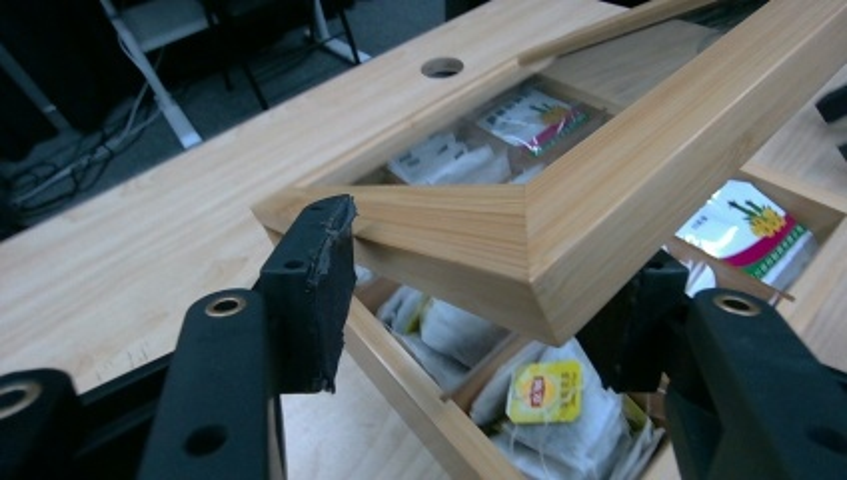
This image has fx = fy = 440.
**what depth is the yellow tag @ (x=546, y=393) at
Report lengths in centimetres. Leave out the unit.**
18.1

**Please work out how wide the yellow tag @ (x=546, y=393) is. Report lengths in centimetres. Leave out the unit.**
3.0

